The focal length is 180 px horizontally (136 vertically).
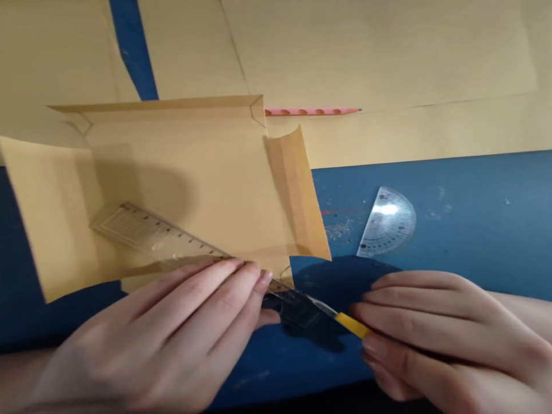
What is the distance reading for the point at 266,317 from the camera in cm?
14.2

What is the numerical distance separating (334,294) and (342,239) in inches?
2.71

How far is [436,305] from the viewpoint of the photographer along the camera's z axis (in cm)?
9.7

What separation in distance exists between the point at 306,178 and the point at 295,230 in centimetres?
5.9

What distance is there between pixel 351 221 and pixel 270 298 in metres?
0.12

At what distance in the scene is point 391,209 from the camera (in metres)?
0.17

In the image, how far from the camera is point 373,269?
16.8 centimetres

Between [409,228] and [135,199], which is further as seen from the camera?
[409,228]

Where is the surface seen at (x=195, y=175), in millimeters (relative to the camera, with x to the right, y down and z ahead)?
(-63, -33, 148)

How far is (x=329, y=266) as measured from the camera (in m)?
0.16

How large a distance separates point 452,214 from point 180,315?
250 mm

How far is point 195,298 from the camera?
10.1cm

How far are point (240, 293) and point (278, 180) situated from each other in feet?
0.36

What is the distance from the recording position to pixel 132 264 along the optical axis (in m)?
0.15

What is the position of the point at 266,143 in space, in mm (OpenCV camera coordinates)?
(-7, -69, 154)

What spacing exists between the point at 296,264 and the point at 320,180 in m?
0.10

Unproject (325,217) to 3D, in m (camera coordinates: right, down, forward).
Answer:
(0.045, 0.012, 0.163)

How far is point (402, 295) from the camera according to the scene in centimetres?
10.7

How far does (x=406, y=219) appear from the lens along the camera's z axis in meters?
0.17
